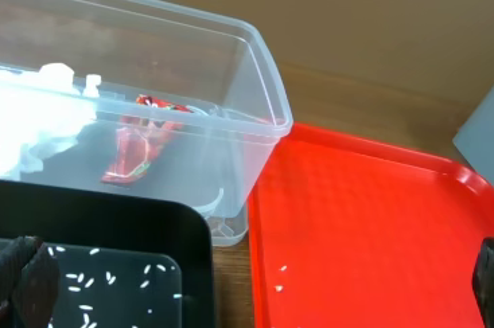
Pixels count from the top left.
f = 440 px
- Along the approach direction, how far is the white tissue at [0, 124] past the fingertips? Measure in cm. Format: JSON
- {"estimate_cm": 15.1}
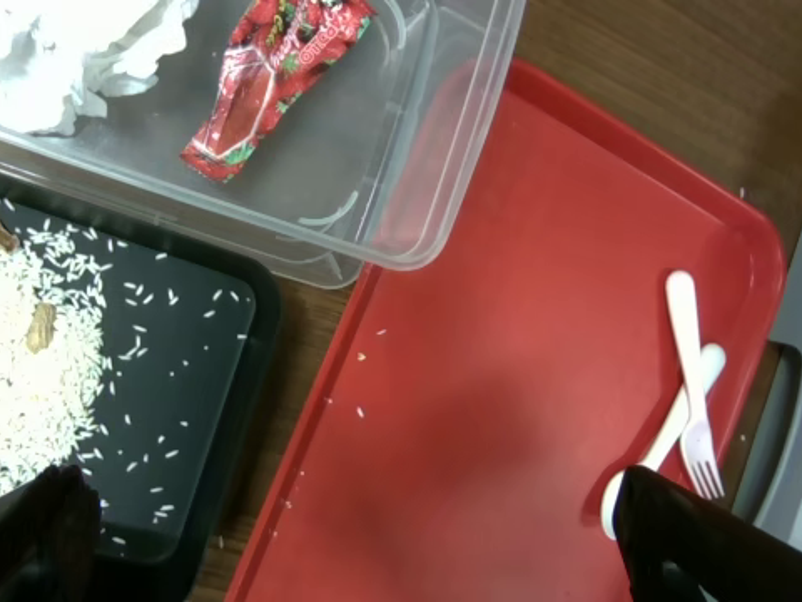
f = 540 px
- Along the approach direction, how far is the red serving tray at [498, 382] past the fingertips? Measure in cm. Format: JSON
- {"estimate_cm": 21.9}
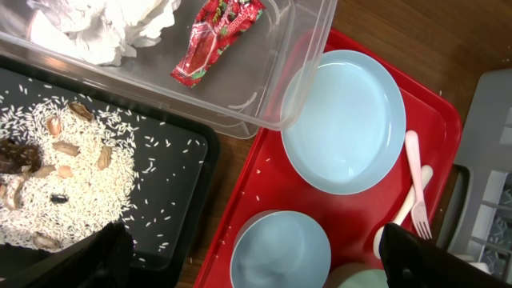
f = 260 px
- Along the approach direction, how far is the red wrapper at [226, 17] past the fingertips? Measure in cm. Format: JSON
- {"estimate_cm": 25.3}
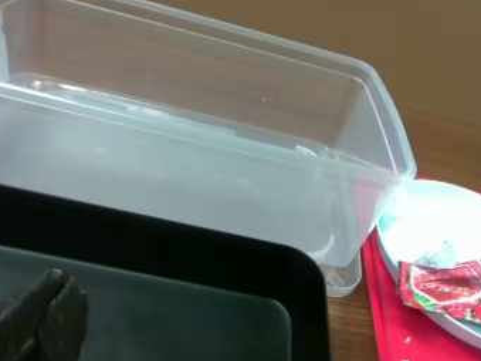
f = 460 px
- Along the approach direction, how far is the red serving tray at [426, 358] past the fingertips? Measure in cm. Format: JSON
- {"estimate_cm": 13.3}
